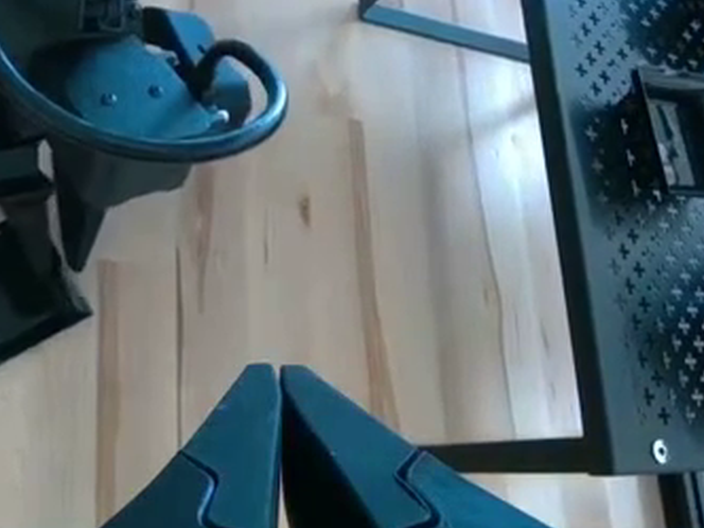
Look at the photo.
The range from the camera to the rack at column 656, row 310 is 33.4 cm.
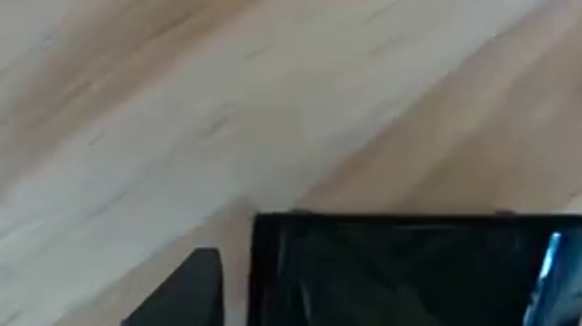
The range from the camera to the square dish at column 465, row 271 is 12.5 cm.
